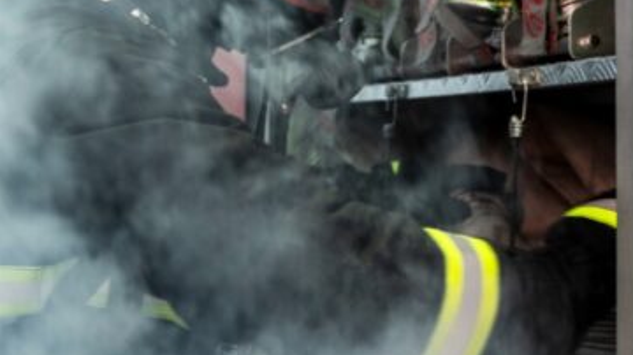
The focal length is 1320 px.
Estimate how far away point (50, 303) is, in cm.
131.1
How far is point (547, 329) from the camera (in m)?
1.214
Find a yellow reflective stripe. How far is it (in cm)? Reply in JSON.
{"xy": [461, 306], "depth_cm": 120.0}
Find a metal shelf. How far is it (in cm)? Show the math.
Location: (494, 81)
Edges: (350, 99), (614, 67)
Size in pixels = √((614 - 350)² + (99 - 67)²) = 266 px
Real size ≈ 30.7 cm
Distance = focal length × real size / size in pixels = 1320 × 30.7 / 266 = 152.3 cm
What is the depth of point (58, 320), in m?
1.316
